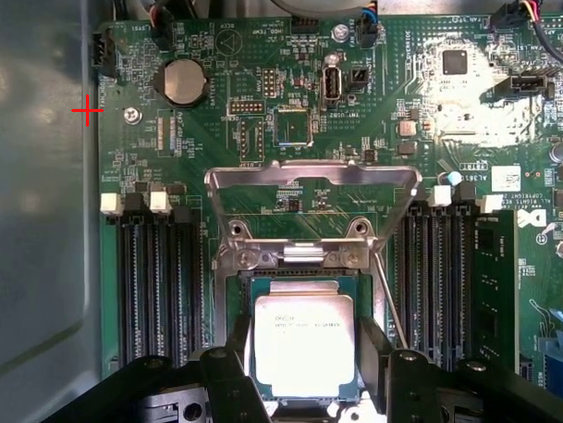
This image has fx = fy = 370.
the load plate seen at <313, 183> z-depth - 16.6 centimetres
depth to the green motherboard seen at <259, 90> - 16.6 centimetres
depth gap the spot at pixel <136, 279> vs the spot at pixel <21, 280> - 4.3 centimetres
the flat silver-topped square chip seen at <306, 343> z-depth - 13.6 centimetres
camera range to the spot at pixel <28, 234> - 12.3 centimetres
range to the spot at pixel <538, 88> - 15.6 centimetres
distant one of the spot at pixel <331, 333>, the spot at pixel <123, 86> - The spot at pixel <123, 86>
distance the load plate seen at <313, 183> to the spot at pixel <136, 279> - 9.1 centimetres
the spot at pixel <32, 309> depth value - 12.5 centimetres
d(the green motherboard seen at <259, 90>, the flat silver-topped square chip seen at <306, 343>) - 11.1 centimetres
